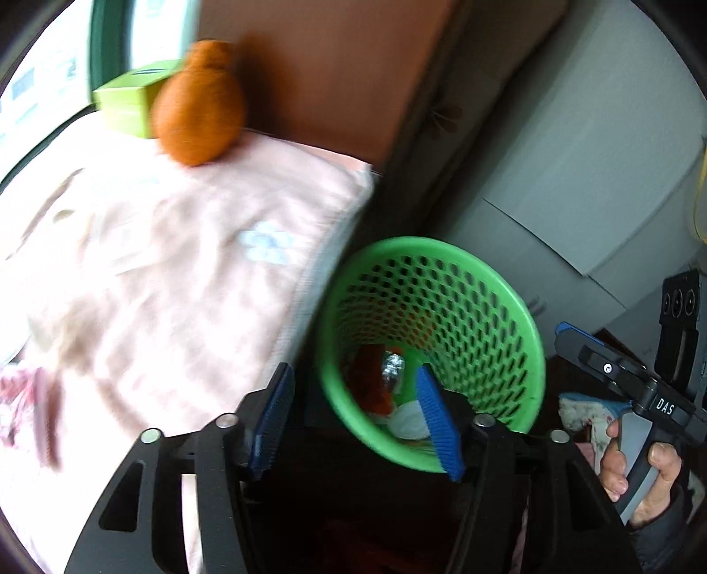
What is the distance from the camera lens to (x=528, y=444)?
6.5cm

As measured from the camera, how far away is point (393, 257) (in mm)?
331

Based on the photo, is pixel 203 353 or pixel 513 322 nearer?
pixel 203 353

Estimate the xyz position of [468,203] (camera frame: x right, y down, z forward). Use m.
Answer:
(0.257, -0.216, 0.543)

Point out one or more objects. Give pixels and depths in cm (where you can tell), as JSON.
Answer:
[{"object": "pink packet", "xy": [27, 398]}, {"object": "blanket", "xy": [177, 274], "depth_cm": 17.5}, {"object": "foil scrap", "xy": [392, 369], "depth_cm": 42.1}]

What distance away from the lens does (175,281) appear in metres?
0.172

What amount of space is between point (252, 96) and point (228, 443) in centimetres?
35.9

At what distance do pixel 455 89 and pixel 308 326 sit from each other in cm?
54.4

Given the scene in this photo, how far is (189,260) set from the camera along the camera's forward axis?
0.602 ft

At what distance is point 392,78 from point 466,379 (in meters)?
0.430

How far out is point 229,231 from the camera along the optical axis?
8.13 inches

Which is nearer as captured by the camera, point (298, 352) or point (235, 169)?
point (298, 352)

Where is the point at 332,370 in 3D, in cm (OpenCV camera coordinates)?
(-1.8, 6.0, 22.7)

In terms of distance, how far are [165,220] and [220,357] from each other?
5.69 inches

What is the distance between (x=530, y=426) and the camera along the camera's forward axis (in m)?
0.220

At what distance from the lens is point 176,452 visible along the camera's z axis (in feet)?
0.207

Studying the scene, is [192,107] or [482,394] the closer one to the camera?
[192,107]

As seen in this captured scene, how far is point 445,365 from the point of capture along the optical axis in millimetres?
456
